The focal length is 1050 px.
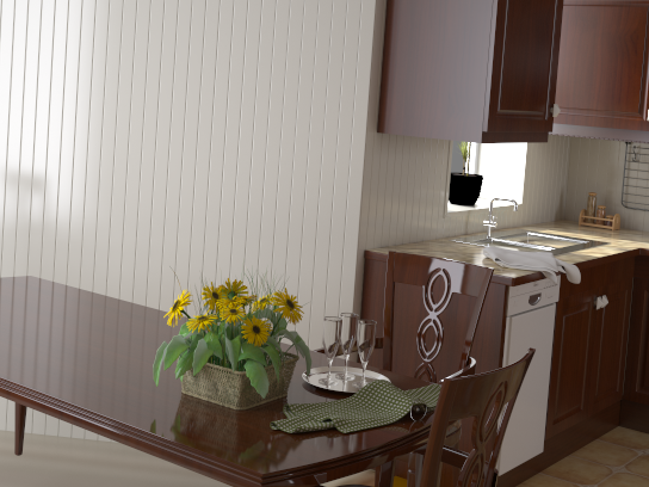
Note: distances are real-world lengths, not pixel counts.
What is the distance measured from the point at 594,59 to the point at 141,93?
2.15m

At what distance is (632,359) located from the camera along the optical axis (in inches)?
186

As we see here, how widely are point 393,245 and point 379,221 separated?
146 millimetres

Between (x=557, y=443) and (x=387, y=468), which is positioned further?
(x=557, y=443)

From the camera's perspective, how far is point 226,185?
3.95 meters

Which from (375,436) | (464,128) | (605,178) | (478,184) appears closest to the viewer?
(375,436)

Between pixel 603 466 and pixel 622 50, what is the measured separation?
5.94 ft

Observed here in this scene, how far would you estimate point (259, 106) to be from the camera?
154 inches

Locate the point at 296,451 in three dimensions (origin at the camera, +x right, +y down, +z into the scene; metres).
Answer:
(-0.05, 0.38, 1.98)

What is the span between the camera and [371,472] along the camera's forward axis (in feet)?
13.3

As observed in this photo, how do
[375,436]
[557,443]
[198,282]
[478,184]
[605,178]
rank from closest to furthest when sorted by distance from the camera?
[375,436]
[198,282]
[557,443]
[478,184]
[605,178]

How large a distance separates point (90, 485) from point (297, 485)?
78.4 inches

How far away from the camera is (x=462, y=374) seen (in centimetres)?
287

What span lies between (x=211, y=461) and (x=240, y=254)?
210cm

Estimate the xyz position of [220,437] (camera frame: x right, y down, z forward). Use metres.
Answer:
(-0.20, 0.36, 2.02)

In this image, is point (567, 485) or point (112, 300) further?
point (567, 485)

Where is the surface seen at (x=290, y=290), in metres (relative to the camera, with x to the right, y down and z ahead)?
(-0.13, 0.17, 3.99)

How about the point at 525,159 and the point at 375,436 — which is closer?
the point at 375,436

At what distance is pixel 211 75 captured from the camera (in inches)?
153

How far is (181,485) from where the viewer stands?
148 inches

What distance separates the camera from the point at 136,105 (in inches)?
155

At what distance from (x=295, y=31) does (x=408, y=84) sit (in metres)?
0.46

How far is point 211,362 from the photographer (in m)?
2.28
